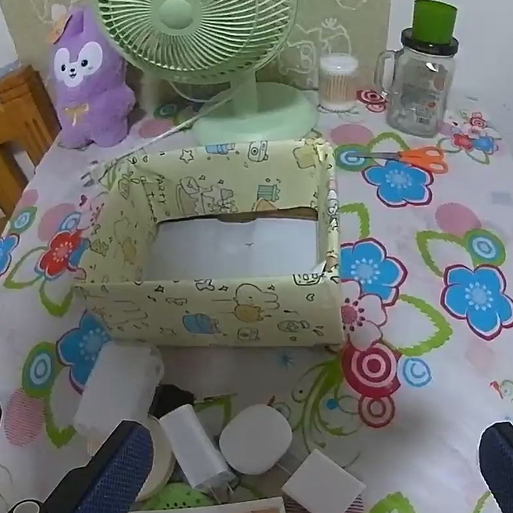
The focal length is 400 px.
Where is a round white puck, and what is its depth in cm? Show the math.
Pixel: (254, 440)
Edge pixels: (231, 418), (279, 459)
Size in pixels = √((279 - 231)² + (459 - 418)²) = 63 px
Real size ≈ 4.8 cm
Distance = focal length × real size / size in pixels = 400 × 4.8 / 63 = 30.5 cm
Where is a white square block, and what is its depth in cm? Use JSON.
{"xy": [323, 485], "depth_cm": 25.9}
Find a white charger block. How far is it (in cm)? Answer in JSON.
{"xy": [195, 446], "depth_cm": 25.5}
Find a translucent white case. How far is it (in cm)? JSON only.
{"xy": [117, 391], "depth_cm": 28.2}
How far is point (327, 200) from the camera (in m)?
0.30
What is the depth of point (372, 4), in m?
0.45
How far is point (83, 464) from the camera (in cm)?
28.3
